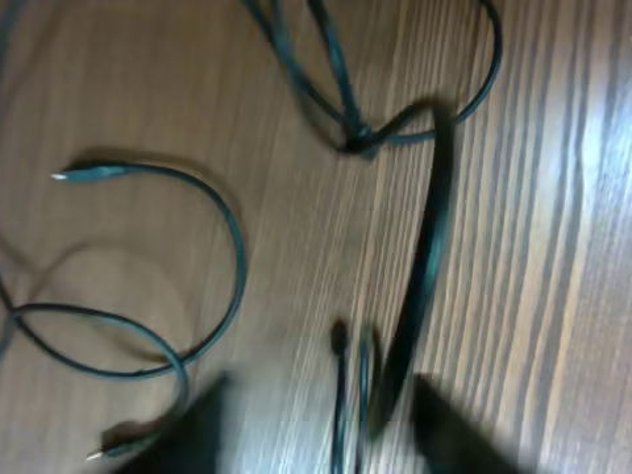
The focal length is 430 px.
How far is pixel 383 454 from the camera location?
0.979 feet

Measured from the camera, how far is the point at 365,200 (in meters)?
0.293

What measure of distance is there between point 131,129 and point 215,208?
84mm

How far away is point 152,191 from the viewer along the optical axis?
308 mm

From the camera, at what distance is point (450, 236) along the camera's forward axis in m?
0.288

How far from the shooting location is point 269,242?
0.301m

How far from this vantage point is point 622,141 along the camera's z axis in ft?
0.898

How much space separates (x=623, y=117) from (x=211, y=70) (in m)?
0.279

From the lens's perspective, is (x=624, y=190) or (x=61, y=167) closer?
(x=624, y=190)

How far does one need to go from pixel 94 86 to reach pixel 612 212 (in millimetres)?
370

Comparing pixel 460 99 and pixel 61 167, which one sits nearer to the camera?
pixel 460 99

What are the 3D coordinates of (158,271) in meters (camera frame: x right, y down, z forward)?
(-0.113, 0.025, 0.310)

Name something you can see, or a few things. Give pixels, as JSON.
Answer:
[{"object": "cables", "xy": [356, 138]}]

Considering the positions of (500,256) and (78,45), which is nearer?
(500,256)

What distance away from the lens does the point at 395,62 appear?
0.287 m

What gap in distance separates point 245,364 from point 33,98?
0.815 feet

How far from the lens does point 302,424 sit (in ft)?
0.996

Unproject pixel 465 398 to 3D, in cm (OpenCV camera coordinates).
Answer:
(10.3, 11.1, 29.1)
